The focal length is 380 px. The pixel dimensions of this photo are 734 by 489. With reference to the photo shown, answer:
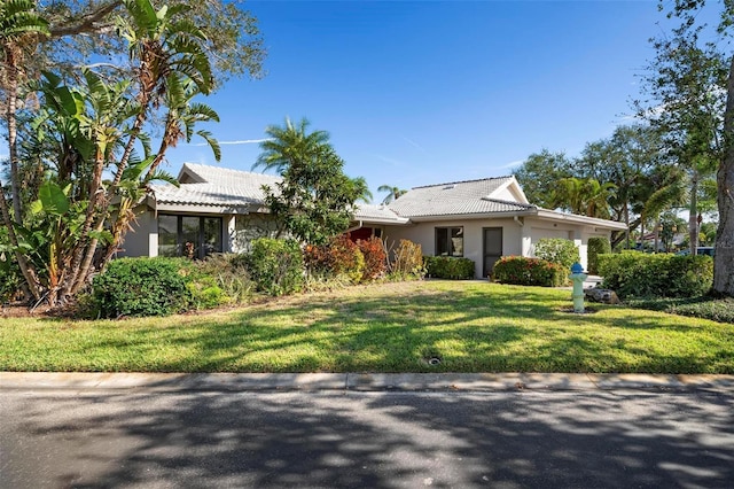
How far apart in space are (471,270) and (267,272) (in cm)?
945

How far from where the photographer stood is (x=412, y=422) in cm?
373

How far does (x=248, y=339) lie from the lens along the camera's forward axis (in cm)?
617

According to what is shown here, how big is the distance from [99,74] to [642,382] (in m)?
15.1

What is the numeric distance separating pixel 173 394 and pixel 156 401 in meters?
0.23

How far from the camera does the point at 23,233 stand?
793 centimetres

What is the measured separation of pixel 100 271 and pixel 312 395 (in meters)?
7.24

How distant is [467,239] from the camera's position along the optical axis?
17.3 metres

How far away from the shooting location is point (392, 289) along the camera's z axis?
41.1 ft

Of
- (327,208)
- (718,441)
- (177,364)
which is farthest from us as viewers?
(327,208)

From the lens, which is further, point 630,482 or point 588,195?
point 588,195

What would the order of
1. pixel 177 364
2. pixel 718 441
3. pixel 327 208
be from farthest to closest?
pixel 327 208 > pixel 177 364 > pixel 718 441

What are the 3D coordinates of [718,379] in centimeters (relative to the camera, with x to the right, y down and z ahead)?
(459, 176, 495)

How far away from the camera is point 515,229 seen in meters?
16.1

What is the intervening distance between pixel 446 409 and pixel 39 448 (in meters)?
3.75

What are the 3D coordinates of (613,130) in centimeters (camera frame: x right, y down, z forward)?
(2141, -993, 3294)

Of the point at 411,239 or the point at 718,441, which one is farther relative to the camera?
the point at 411,239

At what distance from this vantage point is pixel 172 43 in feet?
26.5

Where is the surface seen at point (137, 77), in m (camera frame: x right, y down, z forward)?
(-5.55, -4.03, 9.14)

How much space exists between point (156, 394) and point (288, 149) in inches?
551

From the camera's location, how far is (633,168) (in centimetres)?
3186

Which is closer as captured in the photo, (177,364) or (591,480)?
(591,480)

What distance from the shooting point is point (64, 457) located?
10.1 feet
